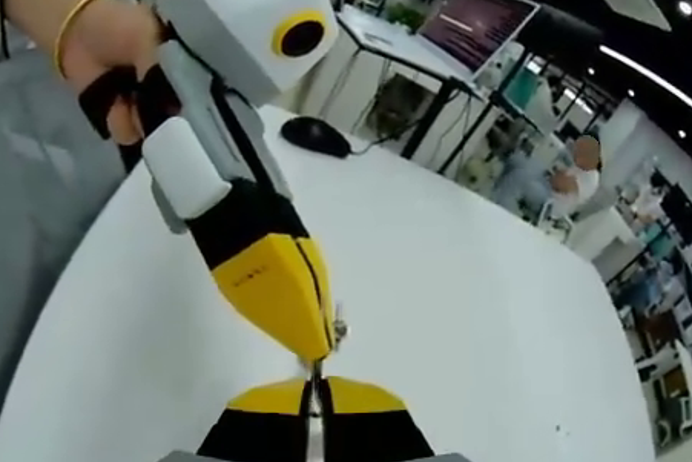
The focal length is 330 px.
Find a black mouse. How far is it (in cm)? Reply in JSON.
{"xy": [307, 132], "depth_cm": 45.8}
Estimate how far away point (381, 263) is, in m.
0.365
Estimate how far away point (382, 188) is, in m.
0.478
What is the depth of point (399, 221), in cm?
43.5
